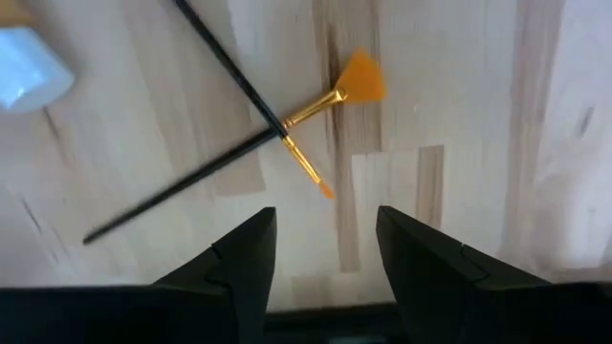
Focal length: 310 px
If I want the fingers aimed exactly at the gold ferrule at (335, 96), how do I shift them without going forward?
=> 3 mm to the right, 38 mm up
Determine if the end effector, advanced 100 mm along its pointing direction, would still be short of the gold ferrule at (335, 96).
=> no
